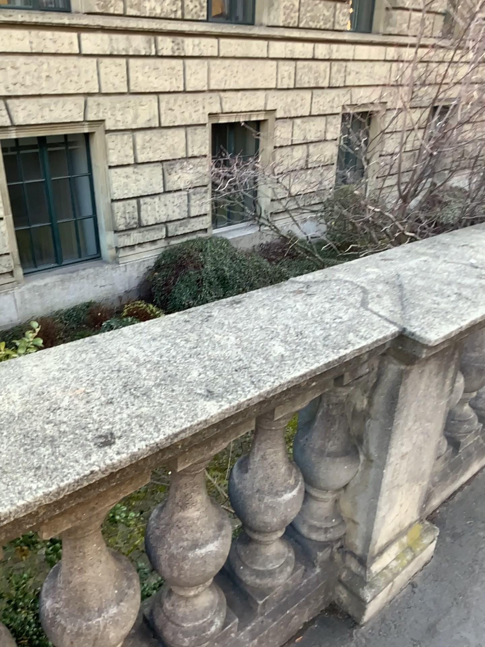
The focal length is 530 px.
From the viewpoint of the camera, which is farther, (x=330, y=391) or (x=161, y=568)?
(x=330, y=391)

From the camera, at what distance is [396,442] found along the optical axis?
1.46m

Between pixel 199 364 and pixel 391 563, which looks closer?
pixel 199 364

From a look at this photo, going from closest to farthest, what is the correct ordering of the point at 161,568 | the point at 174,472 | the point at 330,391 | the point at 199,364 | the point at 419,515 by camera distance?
the point at 199,364, the point at 174,472, the point at 161,568, the point at 330,391, the point at 419,515

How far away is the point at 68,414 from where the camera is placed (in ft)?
2.56

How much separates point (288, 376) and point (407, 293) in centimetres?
52

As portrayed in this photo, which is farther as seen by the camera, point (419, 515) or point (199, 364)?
point (419, 515)

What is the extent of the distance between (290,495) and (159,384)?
2.10ft

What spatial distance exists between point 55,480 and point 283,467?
761 mm

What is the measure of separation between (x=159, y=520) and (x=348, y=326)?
0.60 meters

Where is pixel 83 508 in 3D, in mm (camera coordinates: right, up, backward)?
(-263, -318, -885)

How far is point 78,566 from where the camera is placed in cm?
101

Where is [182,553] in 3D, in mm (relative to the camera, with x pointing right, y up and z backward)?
(-132, -526, -1183)

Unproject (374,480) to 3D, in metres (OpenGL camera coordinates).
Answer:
(0.38, -0.47, -1.53)

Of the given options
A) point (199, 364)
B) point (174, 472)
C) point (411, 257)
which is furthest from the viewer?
point (411, 257)

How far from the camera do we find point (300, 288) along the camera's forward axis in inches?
50.6

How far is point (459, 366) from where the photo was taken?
5.18 ft

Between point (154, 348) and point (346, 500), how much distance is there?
0.95 m

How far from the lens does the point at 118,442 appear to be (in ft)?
2.46

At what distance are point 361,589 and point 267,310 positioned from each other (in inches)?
41.3

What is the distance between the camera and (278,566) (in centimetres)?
150

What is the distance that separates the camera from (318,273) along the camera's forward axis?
1412mm

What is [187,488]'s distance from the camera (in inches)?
45.8
